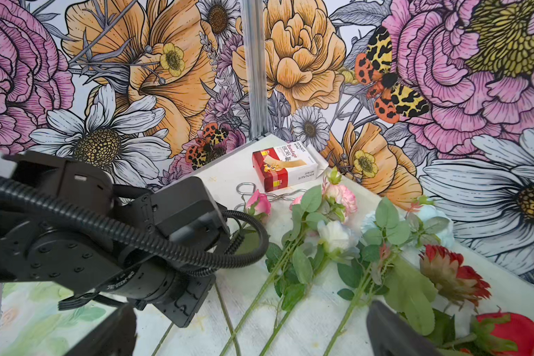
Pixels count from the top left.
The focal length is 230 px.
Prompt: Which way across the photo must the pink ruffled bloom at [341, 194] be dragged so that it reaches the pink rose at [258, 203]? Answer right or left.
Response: left

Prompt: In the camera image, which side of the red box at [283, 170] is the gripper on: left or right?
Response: left

